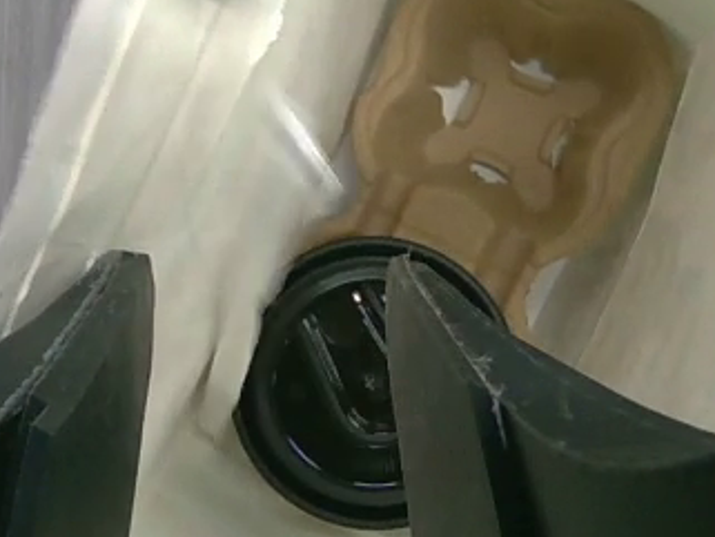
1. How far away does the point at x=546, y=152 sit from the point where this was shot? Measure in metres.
0.325
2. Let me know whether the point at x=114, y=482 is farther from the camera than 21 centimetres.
no
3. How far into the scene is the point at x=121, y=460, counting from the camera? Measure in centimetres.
12.2
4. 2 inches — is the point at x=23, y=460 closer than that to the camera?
no
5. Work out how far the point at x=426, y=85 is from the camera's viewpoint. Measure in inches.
12.7
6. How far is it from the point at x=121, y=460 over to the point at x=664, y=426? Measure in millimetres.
73
